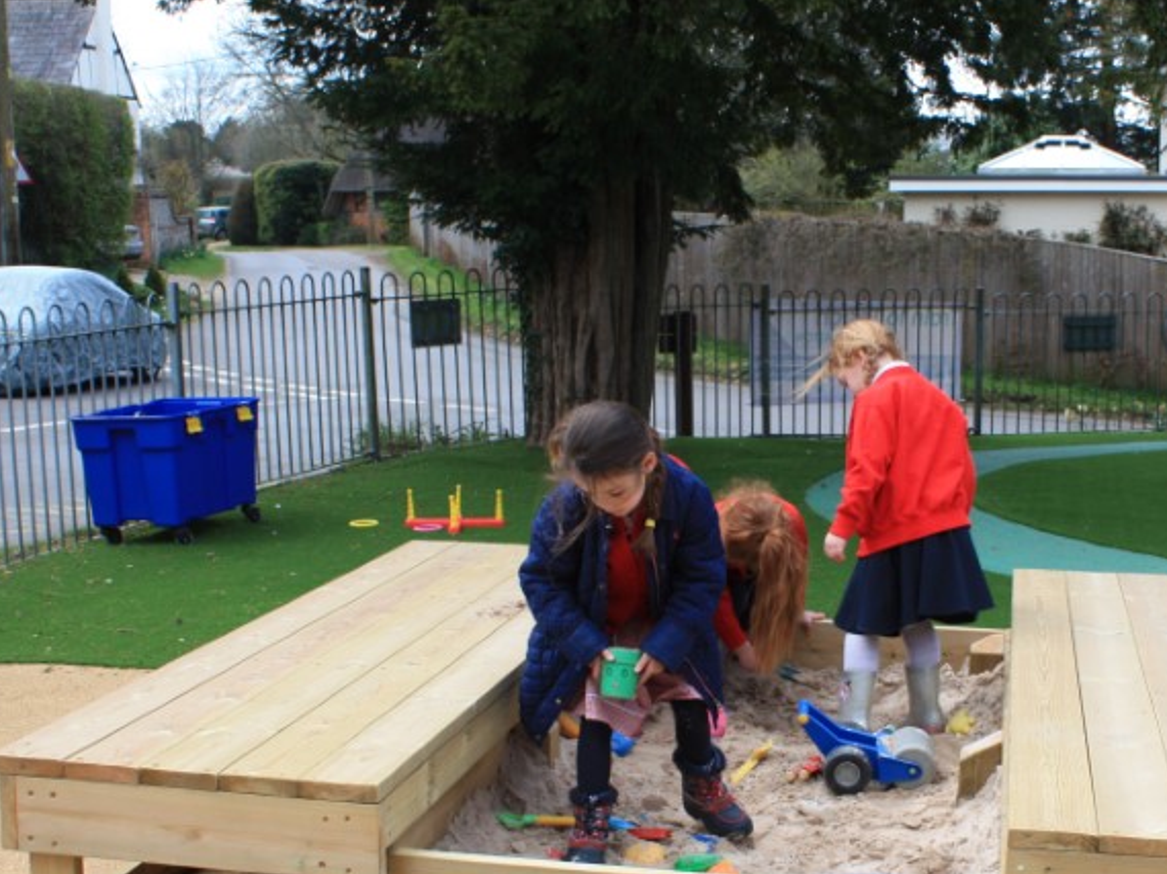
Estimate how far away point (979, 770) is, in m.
5.184
